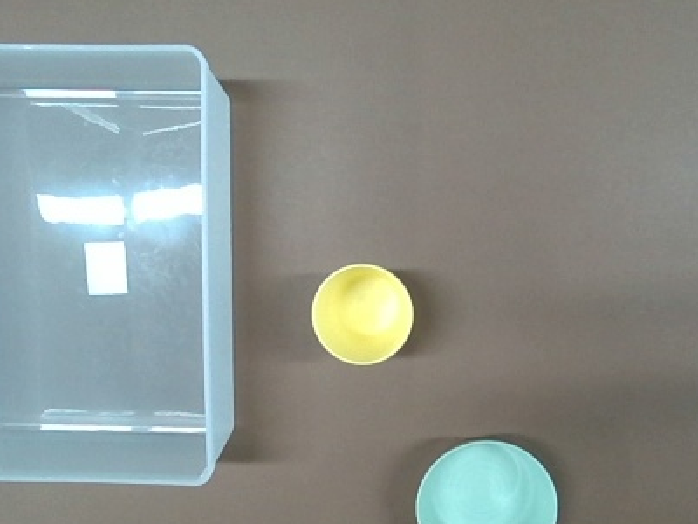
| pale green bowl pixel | (x=485, y=505) |
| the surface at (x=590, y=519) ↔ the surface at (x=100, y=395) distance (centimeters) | 46 |
